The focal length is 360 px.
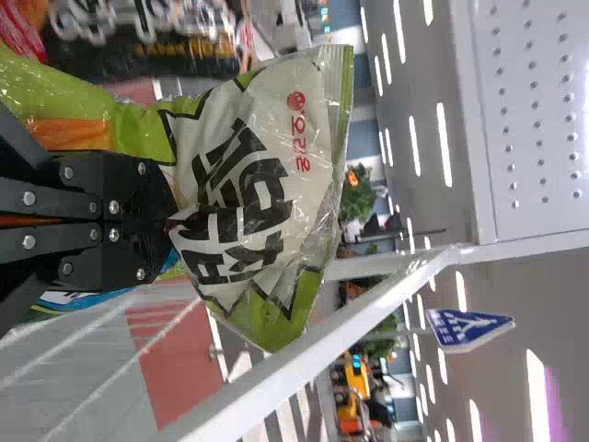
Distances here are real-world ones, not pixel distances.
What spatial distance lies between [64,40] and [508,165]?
0.366 metres

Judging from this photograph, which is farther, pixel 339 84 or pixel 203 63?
pixel 203 63

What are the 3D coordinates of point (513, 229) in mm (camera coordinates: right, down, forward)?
(188, 10, 314)

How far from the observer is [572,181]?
0.989ft

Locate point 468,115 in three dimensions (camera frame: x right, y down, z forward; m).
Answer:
(0.143, -0.087, 0.303)

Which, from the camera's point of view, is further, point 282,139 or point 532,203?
point 532,203

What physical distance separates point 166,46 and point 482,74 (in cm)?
25.6

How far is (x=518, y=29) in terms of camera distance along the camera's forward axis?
0.289 meters

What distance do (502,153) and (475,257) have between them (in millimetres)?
92

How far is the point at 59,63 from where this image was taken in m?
0.275

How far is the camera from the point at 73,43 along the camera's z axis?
0.269 meters

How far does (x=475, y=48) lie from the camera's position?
0.295m

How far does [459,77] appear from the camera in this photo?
30.0cm

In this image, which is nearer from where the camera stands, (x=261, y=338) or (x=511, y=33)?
(x=261, y=338)

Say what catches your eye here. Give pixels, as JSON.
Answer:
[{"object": "green-and-white bag", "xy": [249, 193]}]

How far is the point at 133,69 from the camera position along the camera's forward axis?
0.289 meters

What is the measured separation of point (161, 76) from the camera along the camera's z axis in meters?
0.299

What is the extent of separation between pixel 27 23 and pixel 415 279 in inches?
13.46
